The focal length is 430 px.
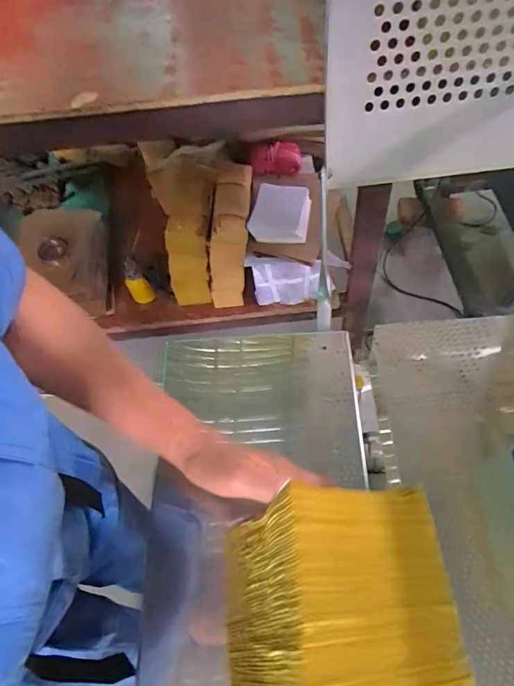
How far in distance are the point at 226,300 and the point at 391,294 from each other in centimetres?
72.0

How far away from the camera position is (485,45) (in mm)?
537

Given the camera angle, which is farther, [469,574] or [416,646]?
[469,574]

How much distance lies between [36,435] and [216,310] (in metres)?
0.875

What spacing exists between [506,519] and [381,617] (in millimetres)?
549

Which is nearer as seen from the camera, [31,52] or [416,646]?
[416,646]

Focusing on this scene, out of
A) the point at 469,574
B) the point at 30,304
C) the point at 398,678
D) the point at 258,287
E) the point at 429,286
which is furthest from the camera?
the point at 429,286

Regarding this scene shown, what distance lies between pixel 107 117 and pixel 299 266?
0.484 metres

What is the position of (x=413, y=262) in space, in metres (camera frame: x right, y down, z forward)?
(0.583, -0.287, 1.601)

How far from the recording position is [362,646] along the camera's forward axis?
0.241 metres

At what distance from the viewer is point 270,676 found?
26.5 cm

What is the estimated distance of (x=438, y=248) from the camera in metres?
1.523

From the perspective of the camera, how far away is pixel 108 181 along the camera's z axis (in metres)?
1.417

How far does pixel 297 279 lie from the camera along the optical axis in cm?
105.8

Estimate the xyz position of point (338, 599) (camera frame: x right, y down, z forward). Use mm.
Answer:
(52, 163, 252)

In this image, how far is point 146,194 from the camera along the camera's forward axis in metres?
1.402

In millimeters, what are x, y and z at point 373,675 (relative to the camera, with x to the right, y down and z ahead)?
(70, 201, 233)

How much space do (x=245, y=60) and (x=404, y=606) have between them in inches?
29.38

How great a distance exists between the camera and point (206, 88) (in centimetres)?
71.4

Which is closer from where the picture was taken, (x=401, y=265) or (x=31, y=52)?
(x=31, y=52)

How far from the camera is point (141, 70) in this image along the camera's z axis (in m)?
0.764

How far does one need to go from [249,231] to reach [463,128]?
47.6 centimetres

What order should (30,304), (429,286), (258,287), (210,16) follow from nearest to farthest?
(30,304), (210,16), (258,287), (429,286)
